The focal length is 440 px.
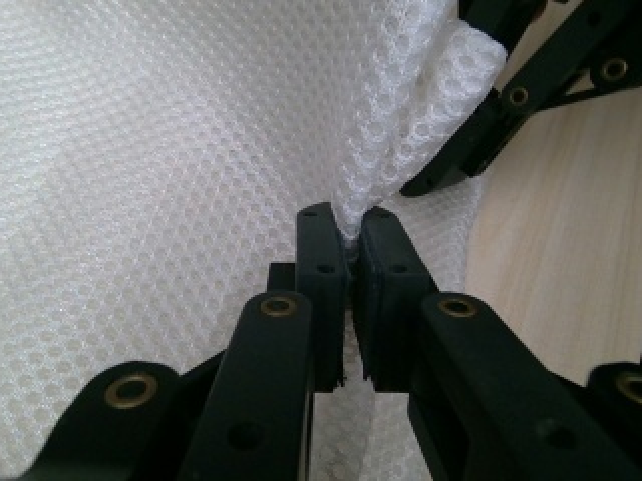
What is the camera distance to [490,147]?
0.435ft

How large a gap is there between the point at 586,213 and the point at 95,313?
0.575 feet

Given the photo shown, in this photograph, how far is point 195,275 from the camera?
0.128 meters

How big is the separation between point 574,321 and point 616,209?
0.050 metres

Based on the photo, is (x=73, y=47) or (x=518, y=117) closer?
(x=518, y=117)

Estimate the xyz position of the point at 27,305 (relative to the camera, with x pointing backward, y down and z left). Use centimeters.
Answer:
(-11.8, 1.8, 8.2)

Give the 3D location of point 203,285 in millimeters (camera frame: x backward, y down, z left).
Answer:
(-127, 13, 35)

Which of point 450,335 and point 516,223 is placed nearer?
point 450,335

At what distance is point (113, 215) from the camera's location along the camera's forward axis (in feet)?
0.439

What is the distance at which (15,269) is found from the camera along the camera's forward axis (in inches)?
4.87

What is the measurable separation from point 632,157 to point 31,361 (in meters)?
0.223

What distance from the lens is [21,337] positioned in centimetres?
11.4

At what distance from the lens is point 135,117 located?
153 millimetres

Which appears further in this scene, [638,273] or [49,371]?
[638,273]

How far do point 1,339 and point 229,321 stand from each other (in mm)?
60

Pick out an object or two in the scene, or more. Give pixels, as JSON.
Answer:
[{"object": "white mesh cloth", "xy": [91, 201]}]

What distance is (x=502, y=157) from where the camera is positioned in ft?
0.566

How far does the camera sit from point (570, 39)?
10.8 cm
